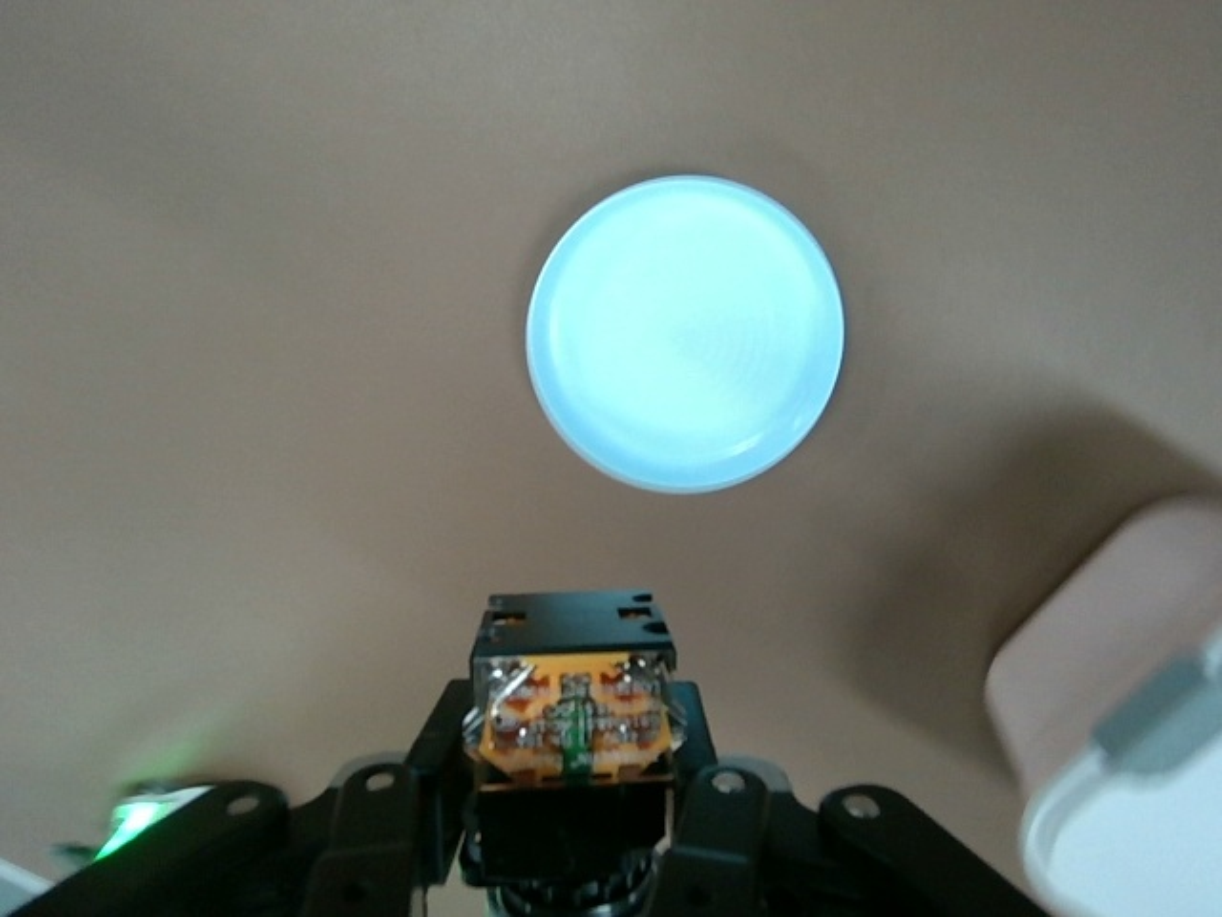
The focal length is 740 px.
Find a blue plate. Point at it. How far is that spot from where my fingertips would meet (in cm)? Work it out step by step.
Where the fingertips would meet: pixel (570, 746), depth ≈ 16.4 cm
Blue plate: pixel (684, 337), depth ≈ 45.1 cm
Forward = object depth − fingertip depth = 45.1 − 16.4 = 28.7 cm
Right of the fingertips ≈ 5.1 cm
Down from the fingertips ≈ -14.1 cm
Total distance = √(forward² + right² + down²) = √(28.7² + 5.1² + (-14.1)²) = 32.4 cm
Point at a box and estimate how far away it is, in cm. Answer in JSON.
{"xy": [1125, 746], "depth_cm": 35.2}
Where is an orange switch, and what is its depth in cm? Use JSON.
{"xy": [573, 703], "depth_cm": 12.6}
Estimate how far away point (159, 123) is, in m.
0.435
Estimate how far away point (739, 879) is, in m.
0.087
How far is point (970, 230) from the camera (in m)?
0.417
